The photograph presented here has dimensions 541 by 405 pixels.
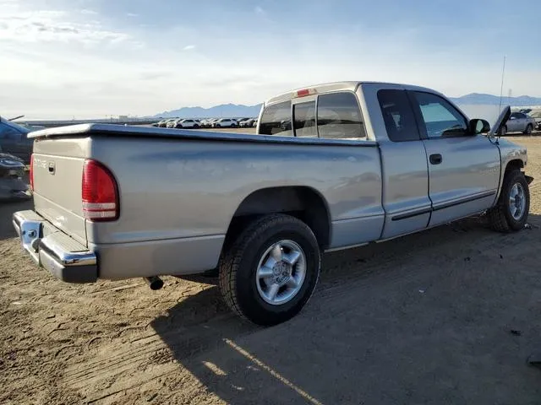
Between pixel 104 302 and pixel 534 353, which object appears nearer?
pixel 534 353

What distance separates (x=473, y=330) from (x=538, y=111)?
3431 cm

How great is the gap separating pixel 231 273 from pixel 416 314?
5.05ft

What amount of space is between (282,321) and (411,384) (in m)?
1.07

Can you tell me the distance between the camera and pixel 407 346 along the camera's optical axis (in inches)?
119

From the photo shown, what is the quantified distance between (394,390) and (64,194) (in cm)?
243

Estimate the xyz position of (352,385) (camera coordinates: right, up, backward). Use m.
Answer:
(0.48, -1.08, -2.61)

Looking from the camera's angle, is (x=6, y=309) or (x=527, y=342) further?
(x=6, y=309)

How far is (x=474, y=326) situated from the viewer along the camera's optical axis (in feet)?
10.8

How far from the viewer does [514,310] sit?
3557mm

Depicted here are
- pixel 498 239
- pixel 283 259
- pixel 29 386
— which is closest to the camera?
pixel 29 386

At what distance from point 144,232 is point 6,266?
294 cm

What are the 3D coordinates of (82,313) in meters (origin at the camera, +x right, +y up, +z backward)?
(-1.52, -0.90, -3.56)

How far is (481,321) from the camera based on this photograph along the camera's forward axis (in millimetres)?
3373

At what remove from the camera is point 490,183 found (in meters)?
5.29

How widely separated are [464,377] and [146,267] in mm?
2060

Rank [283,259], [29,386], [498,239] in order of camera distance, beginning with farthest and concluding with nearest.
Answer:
1. [498,239]
2. [283,259]
3. [29,386]

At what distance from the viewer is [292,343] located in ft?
10.1

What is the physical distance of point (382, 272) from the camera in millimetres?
4434

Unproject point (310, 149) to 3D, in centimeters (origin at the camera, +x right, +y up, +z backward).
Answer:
(31, 41, -340)

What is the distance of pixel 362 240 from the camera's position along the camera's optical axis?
3.86m

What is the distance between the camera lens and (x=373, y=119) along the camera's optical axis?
4.03 meters
